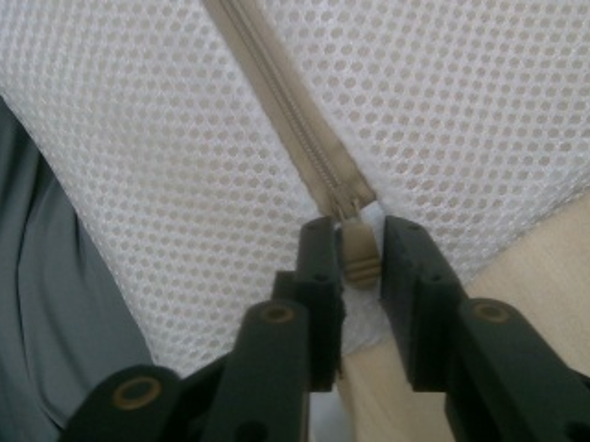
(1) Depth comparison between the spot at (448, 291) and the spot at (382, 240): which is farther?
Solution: the spot at (382, 240)
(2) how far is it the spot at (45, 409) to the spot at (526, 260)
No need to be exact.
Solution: 0.23 meters
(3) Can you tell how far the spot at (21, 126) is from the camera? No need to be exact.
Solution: 0.22 meters
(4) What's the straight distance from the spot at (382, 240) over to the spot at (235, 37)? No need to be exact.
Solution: 0.07 meters
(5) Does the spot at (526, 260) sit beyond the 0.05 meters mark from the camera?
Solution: yes
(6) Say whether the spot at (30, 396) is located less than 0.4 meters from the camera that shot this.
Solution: yes
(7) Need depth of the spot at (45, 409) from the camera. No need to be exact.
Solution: 0.21 meters
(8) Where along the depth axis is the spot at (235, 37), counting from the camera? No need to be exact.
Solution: 0.11 meters
